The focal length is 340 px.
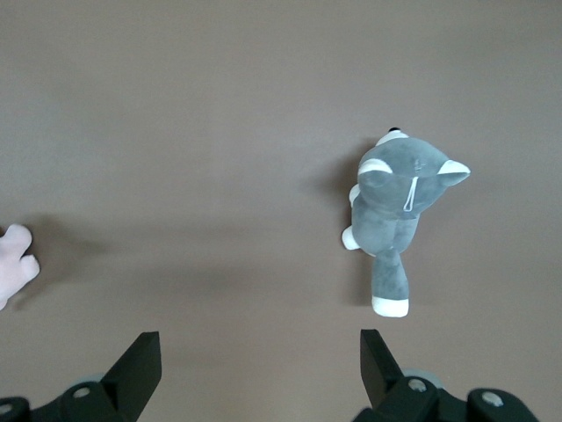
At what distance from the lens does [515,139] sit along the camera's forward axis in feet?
1.905

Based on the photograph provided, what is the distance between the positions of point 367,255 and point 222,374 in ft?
1.088

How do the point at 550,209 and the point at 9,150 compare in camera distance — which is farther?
the point at 550,209

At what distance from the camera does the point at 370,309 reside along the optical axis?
0.599 m

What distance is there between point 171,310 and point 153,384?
47.6 centimetres

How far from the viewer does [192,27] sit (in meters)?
0.549

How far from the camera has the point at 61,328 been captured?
585 millimetres

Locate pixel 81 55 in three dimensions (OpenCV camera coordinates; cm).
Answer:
(-32.9, -25.5, 54.8)

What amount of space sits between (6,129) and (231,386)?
1.895ft

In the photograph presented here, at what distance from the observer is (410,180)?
0.426 m

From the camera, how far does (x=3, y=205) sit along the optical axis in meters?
0.564

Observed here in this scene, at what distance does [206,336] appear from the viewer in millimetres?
595

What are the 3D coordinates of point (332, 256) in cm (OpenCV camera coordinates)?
(8.5, 7.6, 58.9)

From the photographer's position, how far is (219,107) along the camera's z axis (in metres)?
0.561

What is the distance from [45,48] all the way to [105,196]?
0.255 metres
